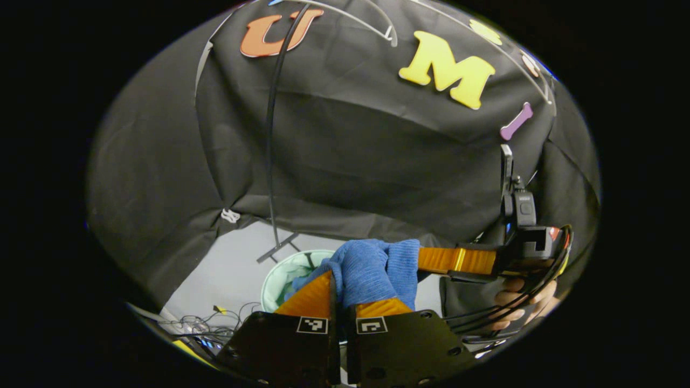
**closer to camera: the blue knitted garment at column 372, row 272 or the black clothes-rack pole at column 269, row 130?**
Depth-wise, of the blue knitted garment at column 372, row 272 and the black clothes-rack pole at column 269, row 130, the nearer is the blue knitted garment.

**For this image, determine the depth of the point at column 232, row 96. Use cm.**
The estimated depth of the point at column 232, row 96 from the camera is 42.8 cm.

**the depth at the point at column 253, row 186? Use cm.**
The point at column 253, row 186 appears at a camera distance of 81.9 cm.

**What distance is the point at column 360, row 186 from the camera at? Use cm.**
The point at column 360, row 186 has a depth from the camera of 74.3 cm.

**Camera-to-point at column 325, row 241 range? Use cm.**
The camera depth at the point at column 325, row 241 is 95.7 cm.

